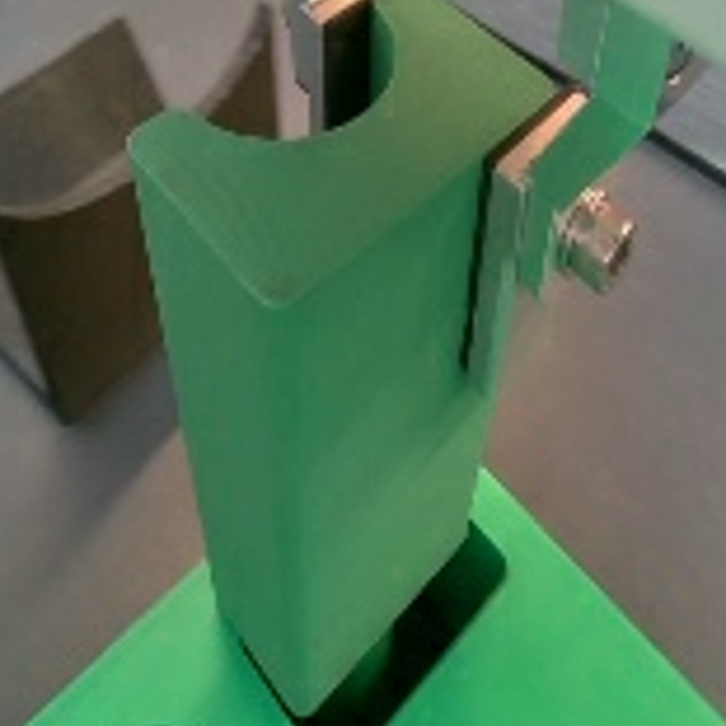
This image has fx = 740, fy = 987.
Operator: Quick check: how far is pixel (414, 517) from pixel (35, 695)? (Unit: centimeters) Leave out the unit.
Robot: 13.5
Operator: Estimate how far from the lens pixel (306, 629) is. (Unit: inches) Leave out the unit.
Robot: 5.6
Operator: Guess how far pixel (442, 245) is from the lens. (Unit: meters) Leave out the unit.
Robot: 0.117
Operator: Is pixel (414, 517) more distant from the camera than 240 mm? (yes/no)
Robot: No.
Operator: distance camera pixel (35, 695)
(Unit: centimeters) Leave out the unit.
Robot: 21.7
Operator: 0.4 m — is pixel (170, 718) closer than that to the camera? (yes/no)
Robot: Yes.
